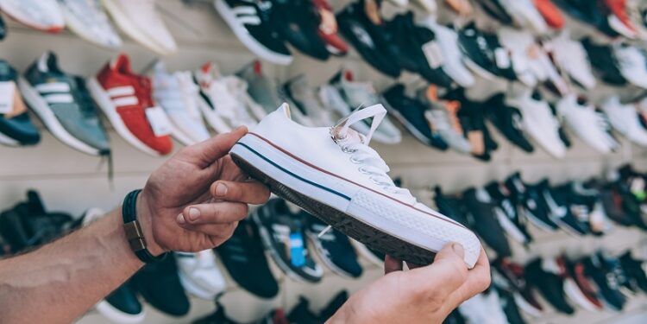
Operator: how far is it the grey sneaker at [64, 105] to the red sneaker at [131, 107]
Robot: Best guess: 0.15 m.
Operator: What's the camera's distance to the grey sneaker at [64, 105]?
Robot: The depth is 1.94 m.
Operator: Could you tell me whether the black sneaker at [286, 240] would fit into a gap 0.2 m wide?
Robot: Yes.
Operator: Measure the width of the grey sneaker at [64, 105] from the image.
Robot: About 0.11 m.
